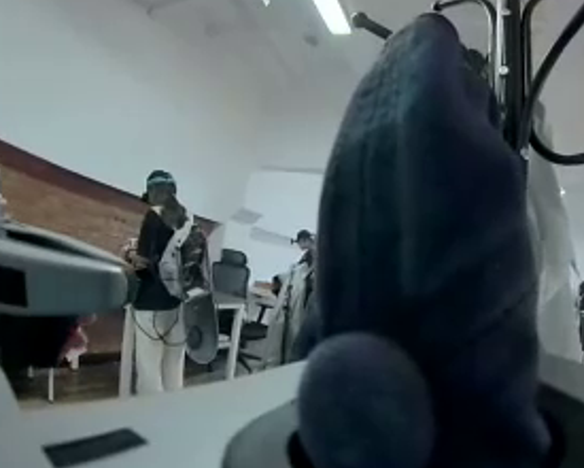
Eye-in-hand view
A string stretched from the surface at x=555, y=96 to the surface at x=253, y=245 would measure 3.79 meters.
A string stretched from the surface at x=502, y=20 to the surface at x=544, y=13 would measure 2.67 meters.
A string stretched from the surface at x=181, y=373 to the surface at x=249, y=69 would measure 3.00 meters.
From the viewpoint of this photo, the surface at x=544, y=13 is 1.67 meters away.
